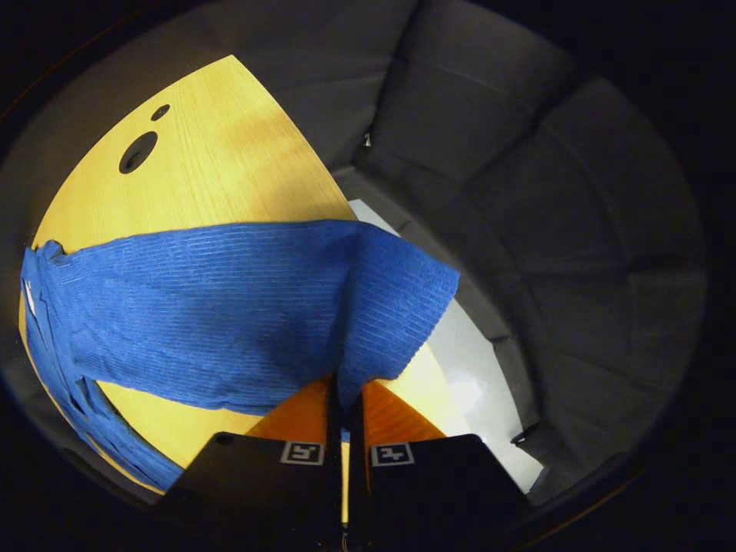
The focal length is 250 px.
Q1. Any idea how far the surface at (231,306) is from the sleeve located at (225,307)? Measure in inches. Answer in JSON.
A1. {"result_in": 0.2}

Q2. Find the distance between the sleeve located at (225,307) and the camera. Measure in inches. Answer in JSON.
A2. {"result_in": 5.1}

Q3. What is the depth value of the surface at (254,234)? Measure in inches. Answer in JSON.
A3. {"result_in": 5.2}

Q4. Pick the nearer of the surface at (330,347) and the surface at (471,163). Answer in JSON.
A4. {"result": "surface at (330,347)"}

